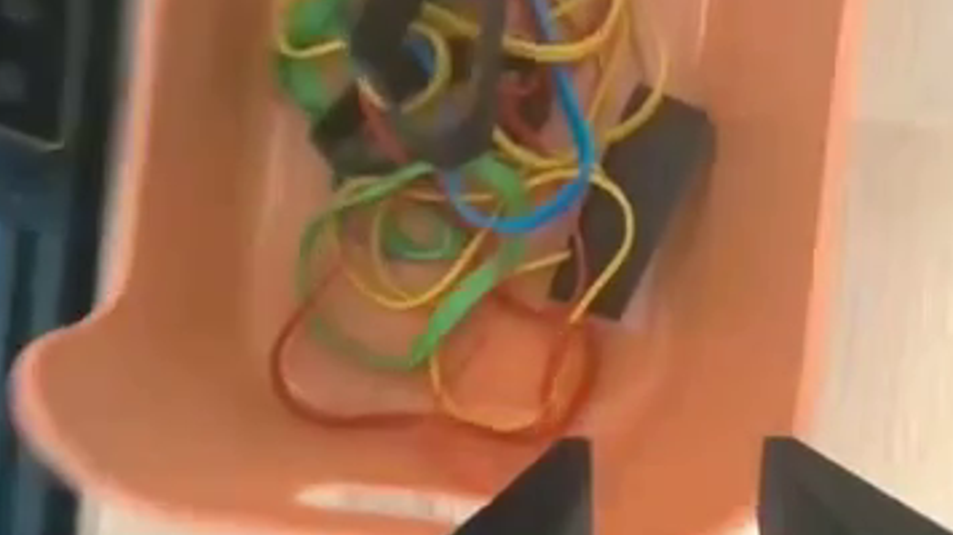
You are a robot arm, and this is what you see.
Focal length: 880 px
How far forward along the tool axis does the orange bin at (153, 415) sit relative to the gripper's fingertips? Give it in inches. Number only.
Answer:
2.4
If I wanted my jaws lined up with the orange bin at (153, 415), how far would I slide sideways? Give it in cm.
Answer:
9.4 left
